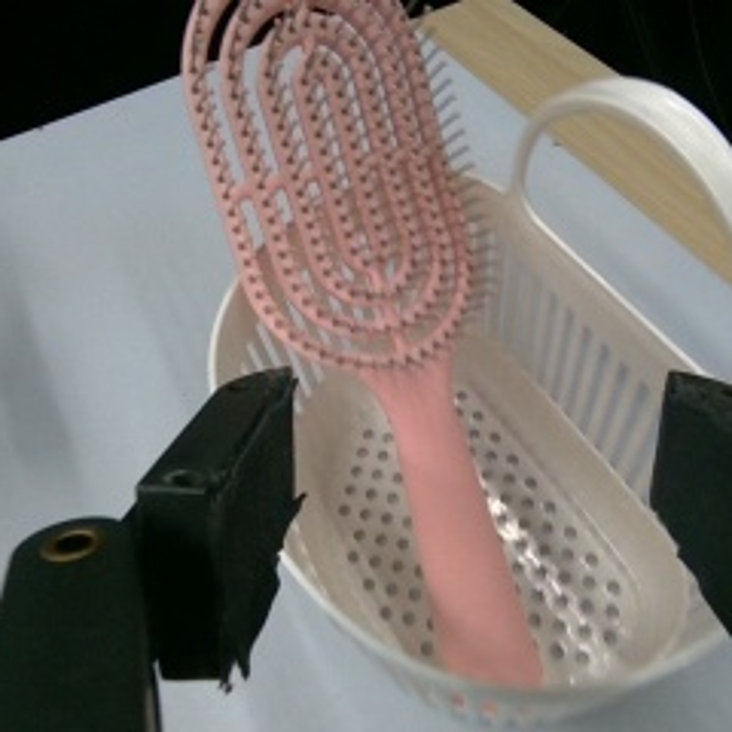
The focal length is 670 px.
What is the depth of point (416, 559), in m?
0.240
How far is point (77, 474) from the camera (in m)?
0.281
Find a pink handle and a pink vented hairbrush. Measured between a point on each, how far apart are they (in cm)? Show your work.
Pink handle: at (480, 626), depth ≈ 17.6 cm
Pink vented hairbrush: at (343, 297), depth ≈ 18.8 cm
Offset in the image plane ≈ 9.7 cm
Depth offset = 18.8 - 17.6 = 1.2 cm
Total distance = sqrt(offset in the image plane^2 + depth offset^2) = sqrt(9.7^2 + 1.2^2) = 9.8 cm
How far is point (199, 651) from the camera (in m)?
0.071
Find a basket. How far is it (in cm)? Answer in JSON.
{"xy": [565, 361], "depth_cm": 22.8}
